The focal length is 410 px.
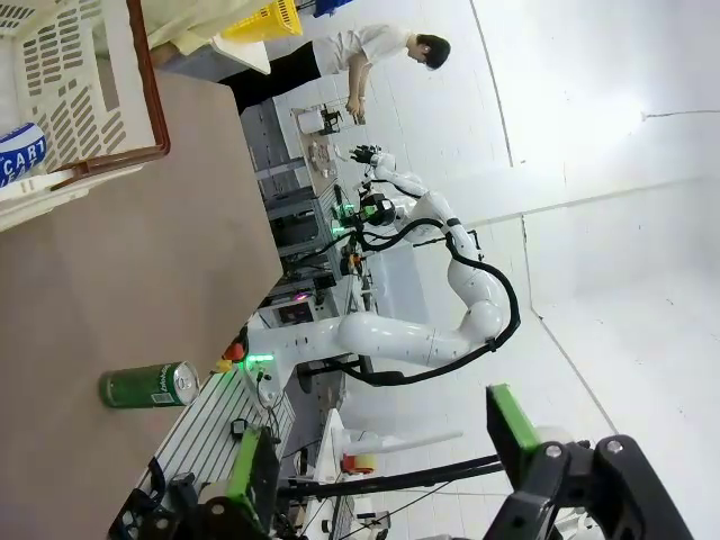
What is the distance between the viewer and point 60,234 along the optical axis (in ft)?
1.439

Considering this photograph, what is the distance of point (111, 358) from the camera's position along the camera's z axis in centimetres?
52.2

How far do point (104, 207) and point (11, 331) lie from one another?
268 mm

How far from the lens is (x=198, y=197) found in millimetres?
911

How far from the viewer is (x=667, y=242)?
2992 millimetres

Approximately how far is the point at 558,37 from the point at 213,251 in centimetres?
312.7

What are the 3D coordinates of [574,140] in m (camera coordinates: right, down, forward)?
(1.774, -1.120, 2.843)

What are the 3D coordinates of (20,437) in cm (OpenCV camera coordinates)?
(-36.5, 17.3, 31.3)

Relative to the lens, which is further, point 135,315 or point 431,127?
point 431,127

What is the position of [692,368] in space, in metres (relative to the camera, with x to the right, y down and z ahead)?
(2.169, 0.577, 1.933)

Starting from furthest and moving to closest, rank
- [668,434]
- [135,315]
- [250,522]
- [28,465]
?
[668,434] → [135,315] → [28,465] → [250,522]

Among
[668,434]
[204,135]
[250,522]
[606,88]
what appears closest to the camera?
[250,522]

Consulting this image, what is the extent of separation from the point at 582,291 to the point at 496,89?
1892 millimetres

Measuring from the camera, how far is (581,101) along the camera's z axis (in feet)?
8.925

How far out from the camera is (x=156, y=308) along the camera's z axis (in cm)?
67.8

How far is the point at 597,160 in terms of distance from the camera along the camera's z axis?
2865mm

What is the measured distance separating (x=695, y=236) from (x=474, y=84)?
259.9cm

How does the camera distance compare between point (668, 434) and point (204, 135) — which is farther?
point (668, 434)

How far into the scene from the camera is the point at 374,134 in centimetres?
303.7

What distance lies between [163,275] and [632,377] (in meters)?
2.692

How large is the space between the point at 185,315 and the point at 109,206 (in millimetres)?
298

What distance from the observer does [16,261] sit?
353 millimetres

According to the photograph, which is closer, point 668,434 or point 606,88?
point 668,434
